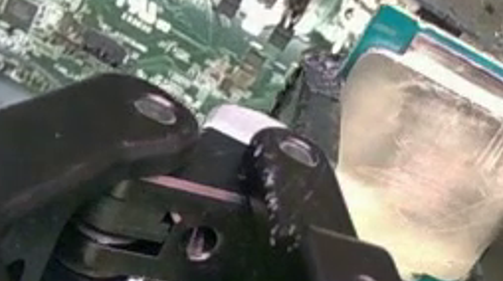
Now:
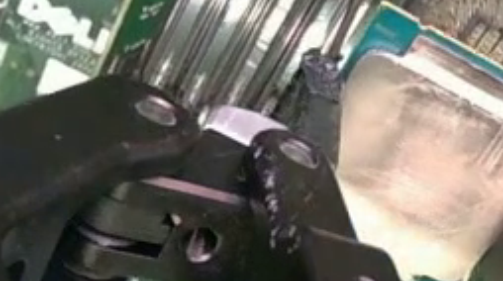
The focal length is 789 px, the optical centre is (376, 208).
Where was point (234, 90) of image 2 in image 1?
out of view
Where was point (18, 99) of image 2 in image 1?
out of view
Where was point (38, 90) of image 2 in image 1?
out of view
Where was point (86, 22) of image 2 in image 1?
out of view
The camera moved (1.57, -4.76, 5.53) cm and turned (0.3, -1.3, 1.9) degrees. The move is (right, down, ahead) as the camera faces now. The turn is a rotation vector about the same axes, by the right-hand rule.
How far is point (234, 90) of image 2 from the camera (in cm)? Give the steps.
Match in image 1: out of view, so can't triangulate
Depth by eye ≈ 21.8 cm
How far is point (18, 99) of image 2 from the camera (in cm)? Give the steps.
Match in image 1: out of view, so can't triangulate
Depth by eye ≈ 22.4 cm
